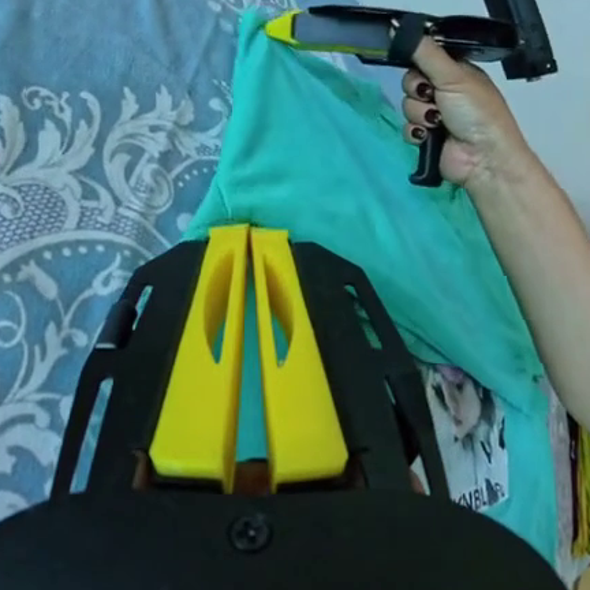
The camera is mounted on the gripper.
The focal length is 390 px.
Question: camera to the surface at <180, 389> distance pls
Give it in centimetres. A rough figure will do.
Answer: 7 centimetres

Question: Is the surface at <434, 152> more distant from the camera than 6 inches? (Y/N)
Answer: Y

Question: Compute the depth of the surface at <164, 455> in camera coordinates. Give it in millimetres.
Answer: 64 millimetres

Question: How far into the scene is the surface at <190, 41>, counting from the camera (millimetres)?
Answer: 298 millimetres

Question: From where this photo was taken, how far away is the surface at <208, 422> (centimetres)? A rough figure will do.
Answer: 7 centimetres

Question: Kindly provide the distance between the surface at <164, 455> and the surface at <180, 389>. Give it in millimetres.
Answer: 15 millimetres

